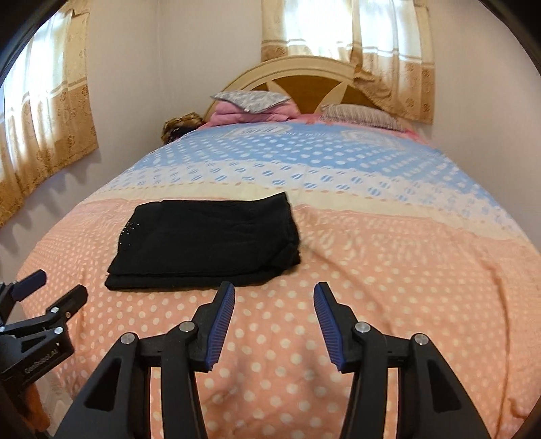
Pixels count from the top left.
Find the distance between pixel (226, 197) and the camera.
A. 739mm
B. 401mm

B

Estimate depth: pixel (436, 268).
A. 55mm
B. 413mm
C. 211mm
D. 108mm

C

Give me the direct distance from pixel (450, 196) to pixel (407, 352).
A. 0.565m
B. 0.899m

A

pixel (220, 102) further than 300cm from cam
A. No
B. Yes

A

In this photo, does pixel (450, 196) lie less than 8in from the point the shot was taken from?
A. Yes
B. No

B

